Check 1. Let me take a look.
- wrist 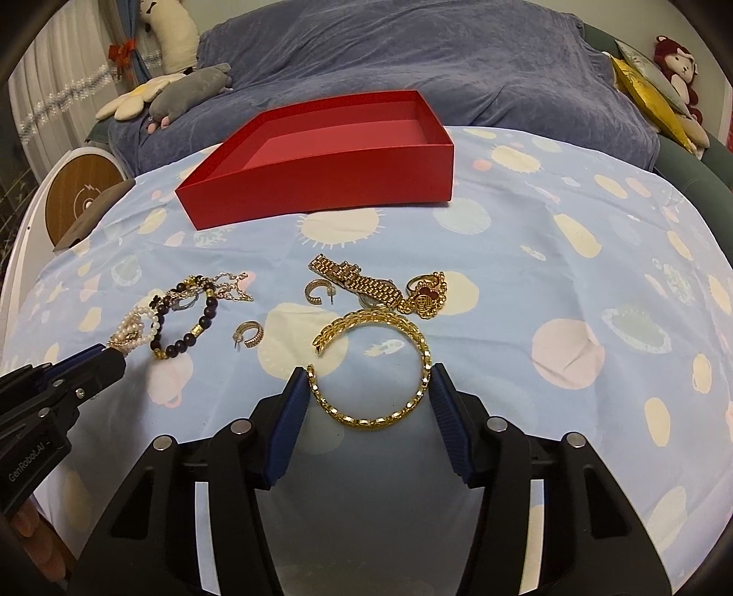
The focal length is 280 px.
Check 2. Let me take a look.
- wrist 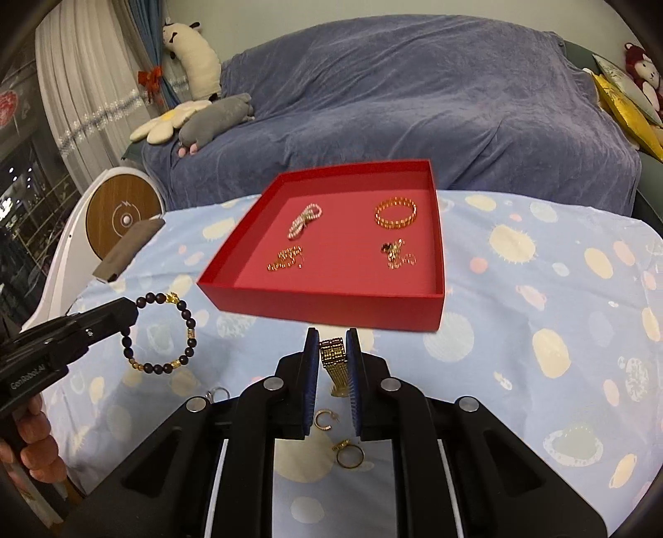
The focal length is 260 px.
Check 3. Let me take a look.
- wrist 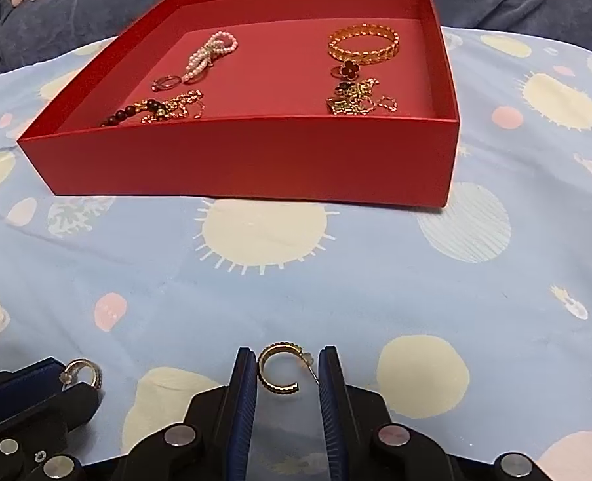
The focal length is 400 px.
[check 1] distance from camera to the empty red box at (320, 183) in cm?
19.8
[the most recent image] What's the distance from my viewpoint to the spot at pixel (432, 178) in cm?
16.5
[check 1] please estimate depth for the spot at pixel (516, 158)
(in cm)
26.8
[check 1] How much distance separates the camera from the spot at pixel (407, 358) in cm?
13.8
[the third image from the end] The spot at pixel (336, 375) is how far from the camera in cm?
13.5
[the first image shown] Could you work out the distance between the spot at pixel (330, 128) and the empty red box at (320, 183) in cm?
23.0
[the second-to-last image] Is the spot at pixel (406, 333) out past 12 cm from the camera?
yep
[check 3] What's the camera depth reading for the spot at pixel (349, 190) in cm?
18.2
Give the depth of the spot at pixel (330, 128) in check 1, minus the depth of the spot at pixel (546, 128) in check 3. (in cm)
14.8
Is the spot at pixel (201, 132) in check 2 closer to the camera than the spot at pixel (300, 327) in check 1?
nope
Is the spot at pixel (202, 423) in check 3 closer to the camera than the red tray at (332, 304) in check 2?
yep
